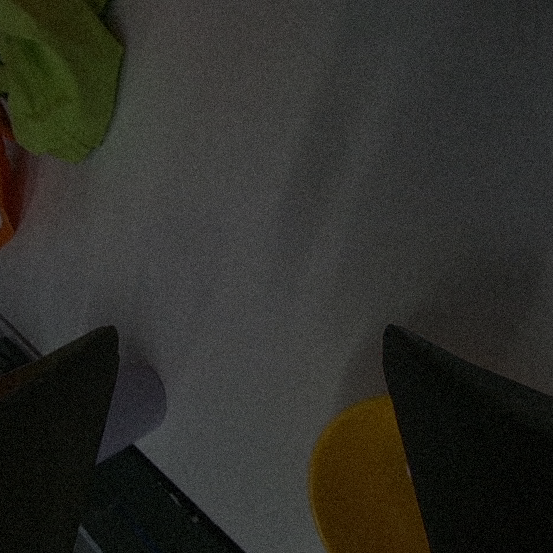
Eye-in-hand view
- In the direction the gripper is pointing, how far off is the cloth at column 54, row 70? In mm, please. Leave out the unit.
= 272
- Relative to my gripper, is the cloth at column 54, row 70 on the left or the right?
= left
